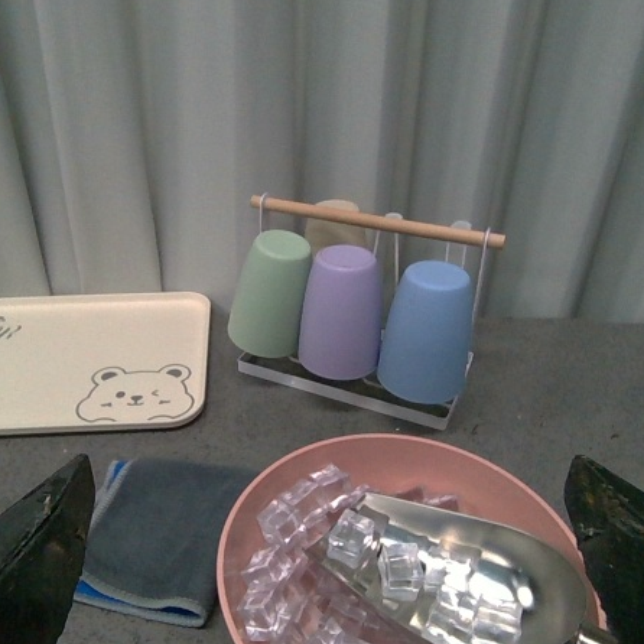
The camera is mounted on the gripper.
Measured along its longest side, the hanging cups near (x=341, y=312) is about 123 mm.
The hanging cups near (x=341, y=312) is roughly 68 mm across.
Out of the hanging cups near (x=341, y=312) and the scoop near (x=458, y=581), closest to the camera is the scoop.
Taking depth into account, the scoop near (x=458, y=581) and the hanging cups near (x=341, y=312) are 247 mm apart.
